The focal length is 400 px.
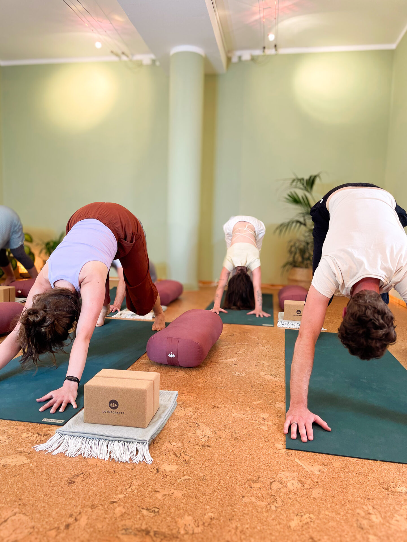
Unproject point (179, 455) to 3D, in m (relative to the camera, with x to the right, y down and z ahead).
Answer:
(-0.09, 0.69, 1.48)

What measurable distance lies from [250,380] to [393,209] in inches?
44.9

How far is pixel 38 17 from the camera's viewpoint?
474cm

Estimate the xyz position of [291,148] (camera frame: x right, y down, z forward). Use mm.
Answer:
(1247, -1732, 5656)

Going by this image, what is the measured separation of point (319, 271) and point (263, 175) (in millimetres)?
4414

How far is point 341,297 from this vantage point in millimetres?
5137

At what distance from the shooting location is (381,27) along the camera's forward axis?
484 centimetres

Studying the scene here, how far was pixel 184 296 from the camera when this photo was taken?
4945mm

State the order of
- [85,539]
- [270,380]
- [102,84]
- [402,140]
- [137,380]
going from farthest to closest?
1. [102,84]
2. [402,140]
3. [270,380]
4. [137,380]
5. [85,539]

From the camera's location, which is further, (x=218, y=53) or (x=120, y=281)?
(x=218, y=53)

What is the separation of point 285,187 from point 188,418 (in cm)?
452

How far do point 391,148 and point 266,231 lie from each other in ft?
6.45

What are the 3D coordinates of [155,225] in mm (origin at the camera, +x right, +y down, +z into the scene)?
(-727, -693, 6023)

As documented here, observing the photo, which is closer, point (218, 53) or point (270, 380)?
point (270, 380)

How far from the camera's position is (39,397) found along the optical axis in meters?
1.91

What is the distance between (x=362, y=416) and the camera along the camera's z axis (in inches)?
71.0

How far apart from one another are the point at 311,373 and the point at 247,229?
217cm

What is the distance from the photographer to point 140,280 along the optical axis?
2529 mm

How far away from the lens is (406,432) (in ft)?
5.51

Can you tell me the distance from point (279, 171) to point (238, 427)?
4621 mm

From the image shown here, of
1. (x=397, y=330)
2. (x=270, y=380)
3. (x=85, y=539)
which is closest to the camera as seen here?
(x=85, y=539)

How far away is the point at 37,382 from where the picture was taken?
2.08m

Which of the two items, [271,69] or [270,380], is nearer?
[270,380]
